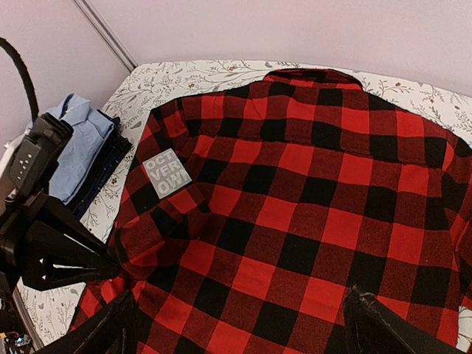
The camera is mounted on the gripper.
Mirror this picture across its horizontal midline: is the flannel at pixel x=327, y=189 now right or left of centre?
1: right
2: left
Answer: 1
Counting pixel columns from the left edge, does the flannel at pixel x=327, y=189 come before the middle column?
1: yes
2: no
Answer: 2
